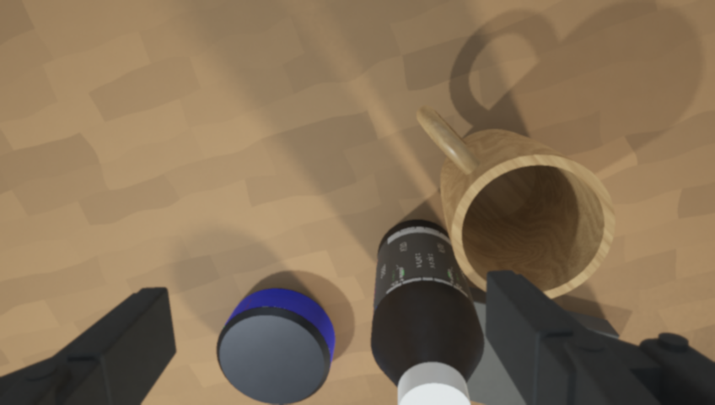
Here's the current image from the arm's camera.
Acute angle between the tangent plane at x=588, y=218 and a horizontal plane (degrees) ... 89
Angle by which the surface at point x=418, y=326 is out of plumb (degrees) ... 28
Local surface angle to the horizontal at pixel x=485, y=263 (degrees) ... 89
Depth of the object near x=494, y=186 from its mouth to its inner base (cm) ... 9
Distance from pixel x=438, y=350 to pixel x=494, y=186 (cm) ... 14
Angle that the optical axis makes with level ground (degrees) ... 71
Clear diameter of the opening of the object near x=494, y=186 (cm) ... 7
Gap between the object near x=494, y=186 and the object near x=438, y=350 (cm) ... 1
